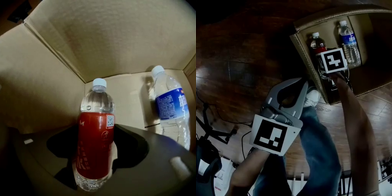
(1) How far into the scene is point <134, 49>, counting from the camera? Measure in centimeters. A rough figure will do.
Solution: 8
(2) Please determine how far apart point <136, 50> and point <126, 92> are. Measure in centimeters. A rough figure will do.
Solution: 10
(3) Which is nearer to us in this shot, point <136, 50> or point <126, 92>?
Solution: point <136, 50>
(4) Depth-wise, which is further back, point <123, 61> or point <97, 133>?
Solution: point <123, 61>
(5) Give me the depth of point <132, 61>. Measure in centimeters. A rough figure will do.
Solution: 10
